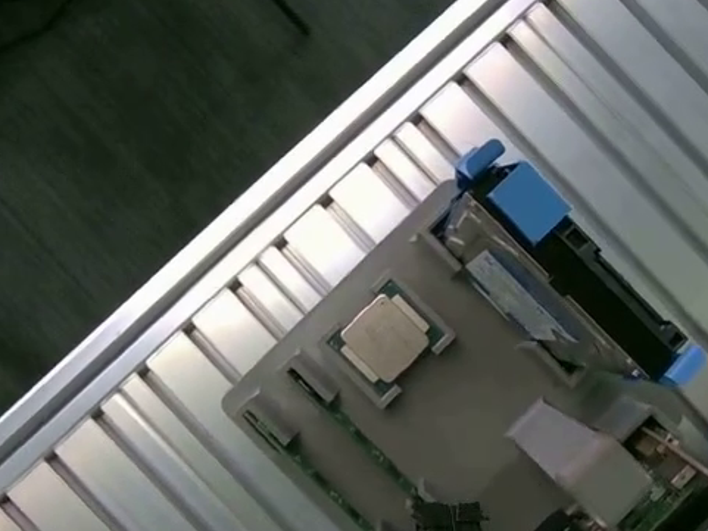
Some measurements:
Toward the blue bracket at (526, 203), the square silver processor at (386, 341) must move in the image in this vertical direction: up.
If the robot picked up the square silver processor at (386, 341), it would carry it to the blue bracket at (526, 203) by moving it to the right in the frame.
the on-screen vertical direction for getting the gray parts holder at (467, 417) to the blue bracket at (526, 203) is up
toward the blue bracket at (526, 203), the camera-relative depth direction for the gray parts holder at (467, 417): closer
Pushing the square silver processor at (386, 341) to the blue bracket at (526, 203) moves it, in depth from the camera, closer
